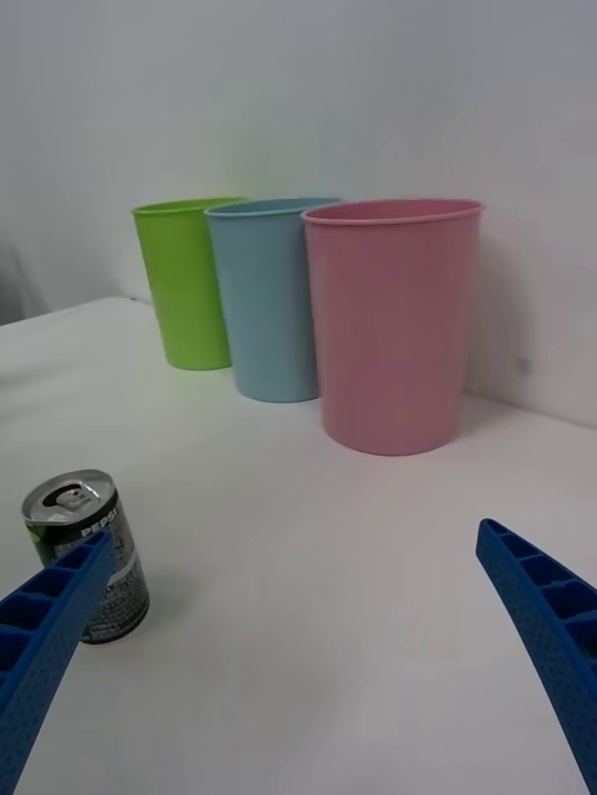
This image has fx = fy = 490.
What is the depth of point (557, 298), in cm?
47.9
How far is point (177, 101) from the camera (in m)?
0.759
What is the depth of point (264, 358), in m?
0.580
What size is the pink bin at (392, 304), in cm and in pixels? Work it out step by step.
True size: about 26.6 cm
Edge pixels: (392, 200), (401, 453)
Size in pixels = sqrt((401 - 392)^2 + (453 - 200)^2) = 253 px
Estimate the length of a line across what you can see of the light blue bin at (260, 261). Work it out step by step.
True size: about 26.6 cm
Edge pixels: (271, 200), (282, 402)
Size in pixels = sqrt((282 - 271)^2 + (402 - 200)^2) = 202 px
